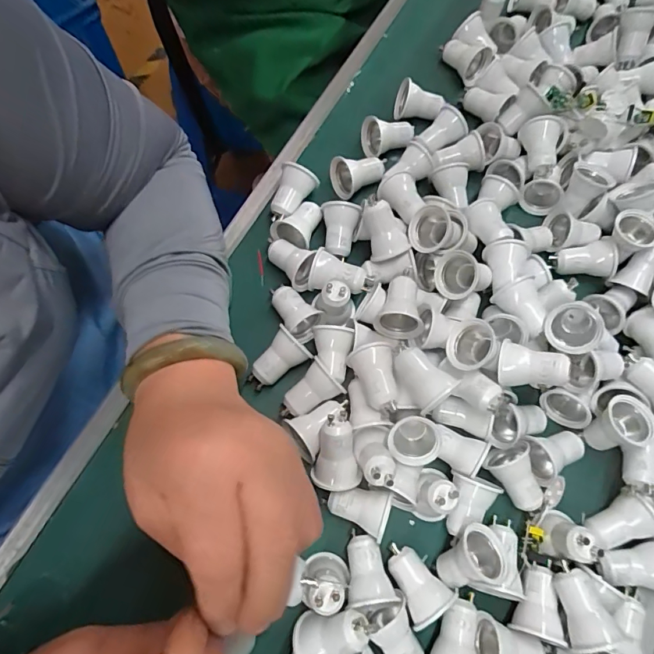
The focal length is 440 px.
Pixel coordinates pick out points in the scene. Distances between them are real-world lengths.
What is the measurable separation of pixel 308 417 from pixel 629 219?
29.1 cm

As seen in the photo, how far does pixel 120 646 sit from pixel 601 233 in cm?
41.8

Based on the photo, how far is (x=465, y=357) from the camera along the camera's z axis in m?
0.30

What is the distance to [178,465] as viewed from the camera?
0.601 ft

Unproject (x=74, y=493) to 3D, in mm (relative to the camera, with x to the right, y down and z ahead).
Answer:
(-168, 111, 296)

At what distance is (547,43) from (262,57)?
1.068 ft

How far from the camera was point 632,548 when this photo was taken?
291 millimetres

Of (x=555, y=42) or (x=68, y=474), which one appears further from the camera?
(x=555, y=42)

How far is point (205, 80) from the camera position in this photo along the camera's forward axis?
24.76 inches

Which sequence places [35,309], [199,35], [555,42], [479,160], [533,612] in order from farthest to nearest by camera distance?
[199,35], [555,42], [479,160], [533,612], [35,309]

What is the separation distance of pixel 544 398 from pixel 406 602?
17.1cm

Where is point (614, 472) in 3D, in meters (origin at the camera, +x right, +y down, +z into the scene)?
(0.204, 0.103, 0.315)

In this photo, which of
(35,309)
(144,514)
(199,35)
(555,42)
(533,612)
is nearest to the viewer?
(144,514)

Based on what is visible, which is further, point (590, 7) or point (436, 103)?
point (590, 7)

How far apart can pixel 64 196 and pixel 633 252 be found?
1.331 feet

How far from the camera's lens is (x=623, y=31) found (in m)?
0.40

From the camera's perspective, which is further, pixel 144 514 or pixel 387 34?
pixel 387 34

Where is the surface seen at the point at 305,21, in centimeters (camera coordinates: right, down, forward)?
(-2.6, -37.9, 55.1)

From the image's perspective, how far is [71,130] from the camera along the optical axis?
0.843 feet

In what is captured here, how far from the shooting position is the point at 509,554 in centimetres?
28.0

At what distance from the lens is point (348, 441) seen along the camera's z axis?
0.945ft

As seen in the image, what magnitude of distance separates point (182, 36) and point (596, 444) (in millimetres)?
691

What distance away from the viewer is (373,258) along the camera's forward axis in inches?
13.52
